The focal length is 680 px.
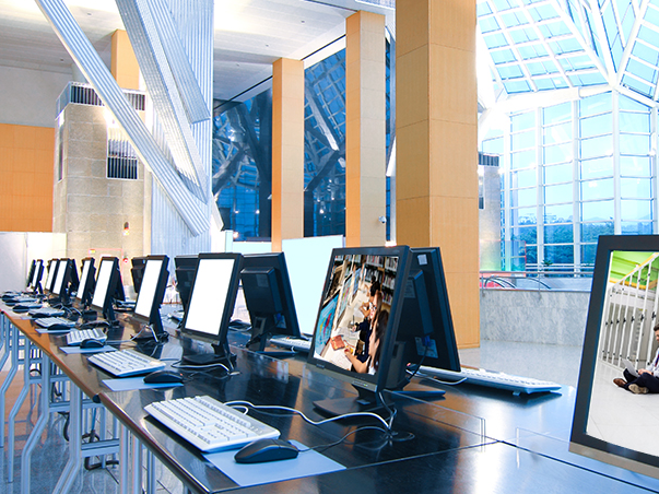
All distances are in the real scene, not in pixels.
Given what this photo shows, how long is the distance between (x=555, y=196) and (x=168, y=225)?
1066 centimetres

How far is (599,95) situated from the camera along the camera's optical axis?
1795 cm

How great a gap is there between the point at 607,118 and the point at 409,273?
17833 mm

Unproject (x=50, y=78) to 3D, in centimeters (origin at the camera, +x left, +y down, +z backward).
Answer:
(926, -568, -2349)

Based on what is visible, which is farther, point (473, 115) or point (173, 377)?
point (473, 115)

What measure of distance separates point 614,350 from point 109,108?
47.5 ft

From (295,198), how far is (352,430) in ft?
51.1

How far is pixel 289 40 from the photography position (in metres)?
17.2

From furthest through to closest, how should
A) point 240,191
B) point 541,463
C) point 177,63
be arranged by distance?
1. point 240,191
2. point 177,63
3. point 541,463

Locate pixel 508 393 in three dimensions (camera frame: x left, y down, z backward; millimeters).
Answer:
(-611, 500, -2280)

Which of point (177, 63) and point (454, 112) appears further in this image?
point (177, 63)

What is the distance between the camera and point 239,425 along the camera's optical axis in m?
1.68

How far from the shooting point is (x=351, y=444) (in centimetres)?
163

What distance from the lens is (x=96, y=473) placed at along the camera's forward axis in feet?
13.2

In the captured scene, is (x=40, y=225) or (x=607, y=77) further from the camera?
(x=40, y=225)

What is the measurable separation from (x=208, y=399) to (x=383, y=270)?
0.62m

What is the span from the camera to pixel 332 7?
14.4m

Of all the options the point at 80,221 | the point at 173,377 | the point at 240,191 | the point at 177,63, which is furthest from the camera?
the point at 240,191

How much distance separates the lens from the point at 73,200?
16.6m

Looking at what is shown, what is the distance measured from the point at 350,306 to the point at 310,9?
13755mm

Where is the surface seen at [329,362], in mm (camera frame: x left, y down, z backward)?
(-4, 345, -2062)

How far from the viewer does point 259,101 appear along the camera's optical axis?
27878mm

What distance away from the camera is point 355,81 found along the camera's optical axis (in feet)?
46.1
